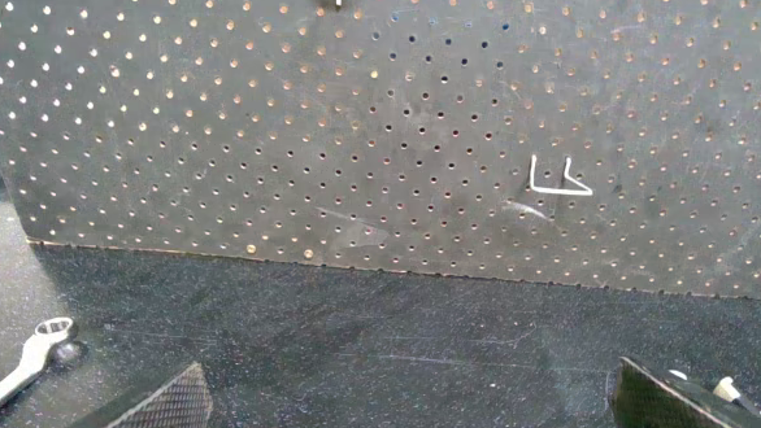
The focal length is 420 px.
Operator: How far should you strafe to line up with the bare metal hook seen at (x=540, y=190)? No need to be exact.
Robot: That's 10 cm to the right.
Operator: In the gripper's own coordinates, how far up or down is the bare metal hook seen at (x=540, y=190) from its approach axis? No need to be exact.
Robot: It's 5 cm down in the gripper's frame.
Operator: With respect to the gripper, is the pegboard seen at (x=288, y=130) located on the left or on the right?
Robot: I'm going with left.
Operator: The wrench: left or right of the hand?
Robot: Going by the photo, left.
